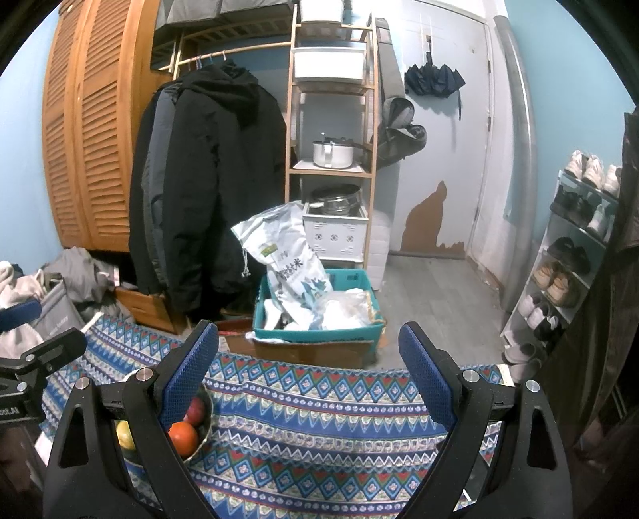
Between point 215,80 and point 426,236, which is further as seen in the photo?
point 426,236

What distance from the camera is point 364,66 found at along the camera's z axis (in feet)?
1.835

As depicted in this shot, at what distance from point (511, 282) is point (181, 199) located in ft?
5.382

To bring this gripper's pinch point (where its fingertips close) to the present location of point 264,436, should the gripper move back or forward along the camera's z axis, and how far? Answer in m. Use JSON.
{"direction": "forward", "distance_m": 0.208}

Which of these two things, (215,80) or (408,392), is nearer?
(408,392)

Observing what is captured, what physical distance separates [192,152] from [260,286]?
1.489 feet

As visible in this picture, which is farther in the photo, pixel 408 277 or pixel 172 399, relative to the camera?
pixel 408 277

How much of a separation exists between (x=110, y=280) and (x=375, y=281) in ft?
4.463

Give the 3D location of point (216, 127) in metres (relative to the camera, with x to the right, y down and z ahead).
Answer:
(-0.262, -0.370, 0.593)

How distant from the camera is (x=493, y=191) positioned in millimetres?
1323

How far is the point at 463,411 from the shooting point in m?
0.054

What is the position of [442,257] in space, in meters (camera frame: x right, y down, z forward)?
(1.029, -0.004, 1.707)

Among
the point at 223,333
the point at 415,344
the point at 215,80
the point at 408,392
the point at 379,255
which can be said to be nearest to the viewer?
the point at 415,344

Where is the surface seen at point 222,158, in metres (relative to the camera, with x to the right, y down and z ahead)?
(-0.242, -0.280, 0.620)

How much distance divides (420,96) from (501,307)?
1.409 m

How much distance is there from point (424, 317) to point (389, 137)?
880mm

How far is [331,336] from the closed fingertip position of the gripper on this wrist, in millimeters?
523

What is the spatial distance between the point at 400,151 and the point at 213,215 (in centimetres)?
65.4

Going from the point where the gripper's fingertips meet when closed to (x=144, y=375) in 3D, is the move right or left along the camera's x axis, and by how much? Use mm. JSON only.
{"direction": "left", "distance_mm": 61}

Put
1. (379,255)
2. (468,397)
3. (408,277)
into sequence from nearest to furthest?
(468,397) → (379,255) → (408,277)

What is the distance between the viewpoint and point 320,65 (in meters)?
0.575

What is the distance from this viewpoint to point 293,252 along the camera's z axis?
732mm

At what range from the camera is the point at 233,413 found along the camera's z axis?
370 mm

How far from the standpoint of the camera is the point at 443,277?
1471 mm

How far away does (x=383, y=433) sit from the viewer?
35.6cm

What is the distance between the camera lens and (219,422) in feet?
1.185

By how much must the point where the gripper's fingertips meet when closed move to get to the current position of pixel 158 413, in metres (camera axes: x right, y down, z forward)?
(-0.049, 0.013, -0.073)
